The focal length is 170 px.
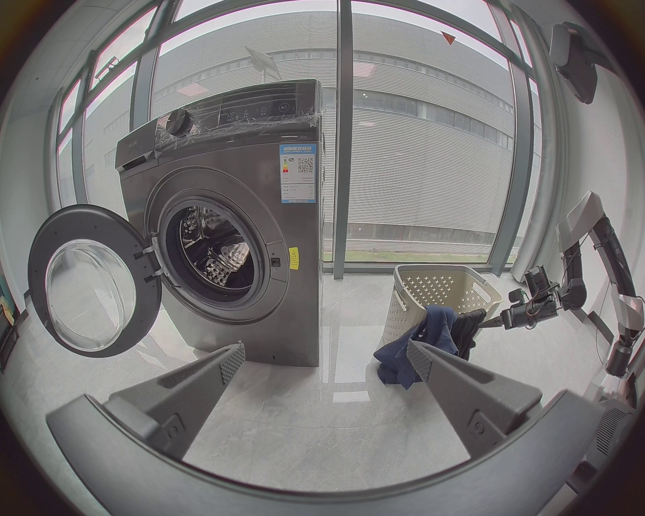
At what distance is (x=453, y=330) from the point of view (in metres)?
0.419

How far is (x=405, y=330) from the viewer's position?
0.495 metres

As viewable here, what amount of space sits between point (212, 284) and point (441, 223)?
1.461 meters

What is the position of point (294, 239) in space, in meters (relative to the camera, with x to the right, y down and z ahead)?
(-0.059, -0.037, 0.365)

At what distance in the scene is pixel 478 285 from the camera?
554 mm

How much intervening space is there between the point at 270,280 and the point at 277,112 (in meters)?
0.363

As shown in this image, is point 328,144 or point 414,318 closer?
point 414,318

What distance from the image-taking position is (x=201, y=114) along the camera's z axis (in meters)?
0.242

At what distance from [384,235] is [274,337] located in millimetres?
1000

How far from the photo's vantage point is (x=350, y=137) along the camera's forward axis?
0.792 metres

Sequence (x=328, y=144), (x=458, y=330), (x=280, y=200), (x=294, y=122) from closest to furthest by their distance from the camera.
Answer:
(x=294, y=122), (x=280, y=200), (x=458, y=330), (x=328, y=144)

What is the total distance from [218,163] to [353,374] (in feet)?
2.541

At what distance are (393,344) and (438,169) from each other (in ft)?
3.750

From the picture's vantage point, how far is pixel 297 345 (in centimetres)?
53.3

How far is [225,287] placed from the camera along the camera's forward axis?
1.767 ft

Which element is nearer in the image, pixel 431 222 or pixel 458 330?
pixel 458 330

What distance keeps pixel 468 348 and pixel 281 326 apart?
624 mm

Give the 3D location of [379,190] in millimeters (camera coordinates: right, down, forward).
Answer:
(369, -433, 1059)

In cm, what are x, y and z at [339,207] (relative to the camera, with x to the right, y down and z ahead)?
(9.3, -28.1, 96.1)

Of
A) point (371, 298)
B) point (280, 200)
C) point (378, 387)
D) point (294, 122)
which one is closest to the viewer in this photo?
point (294, 122)

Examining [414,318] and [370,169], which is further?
[370,169]

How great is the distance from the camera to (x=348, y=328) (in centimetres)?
79.6

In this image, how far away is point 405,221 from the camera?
115.4 centimetres
